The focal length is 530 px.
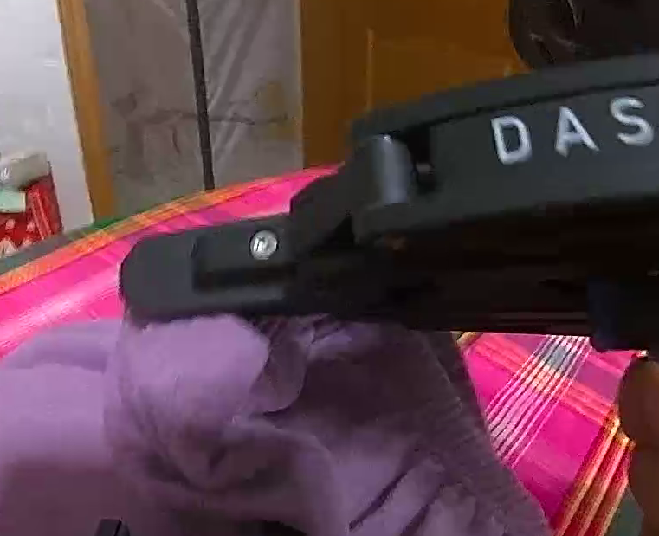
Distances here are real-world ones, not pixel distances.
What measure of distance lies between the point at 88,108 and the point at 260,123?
73.3 cm

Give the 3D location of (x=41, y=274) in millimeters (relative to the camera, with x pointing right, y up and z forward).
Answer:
(-227, 2, 383)

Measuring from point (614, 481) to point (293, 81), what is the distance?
1778 millimetres

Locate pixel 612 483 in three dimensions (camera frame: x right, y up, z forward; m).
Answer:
(0.164, -0.103, 0.248)

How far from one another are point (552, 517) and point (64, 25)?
1.283m

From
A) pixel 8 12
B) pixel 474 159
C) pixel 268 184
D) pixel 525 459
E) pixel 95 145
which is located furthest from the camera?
pixel 95 145

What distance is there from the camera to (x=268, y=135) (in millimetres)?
1857

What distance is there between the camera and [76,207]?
124.4cm

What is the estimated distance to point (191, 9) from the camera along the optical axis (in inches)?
58.51

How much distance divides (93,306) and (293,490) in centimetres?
28.5

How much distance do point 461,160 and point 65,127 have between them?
1.299m

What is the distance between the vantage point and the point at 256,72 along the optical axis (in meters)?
1.727

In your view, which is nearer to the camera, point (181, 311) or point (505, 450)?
point (181, 311)

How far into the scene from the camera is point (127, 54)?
1.421m

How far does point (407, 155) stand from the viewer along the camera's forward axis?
0.072 m

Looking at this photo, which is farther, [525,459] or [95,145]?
[95,145]

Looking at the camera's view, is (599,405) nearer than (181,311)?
No

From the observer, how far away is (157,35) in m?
1.456

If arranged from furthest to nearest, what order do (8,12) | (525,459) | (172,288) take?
(8,12), (525,459), (172,288)

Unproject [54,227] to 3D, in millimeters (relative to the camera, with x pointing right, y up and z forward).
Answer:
(-580, 109, 1040)

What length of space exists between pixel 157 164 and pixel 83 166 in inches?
16.48

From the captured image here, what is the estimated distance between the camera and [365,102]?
61.50 inches

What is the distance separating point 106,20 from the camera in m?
1.332
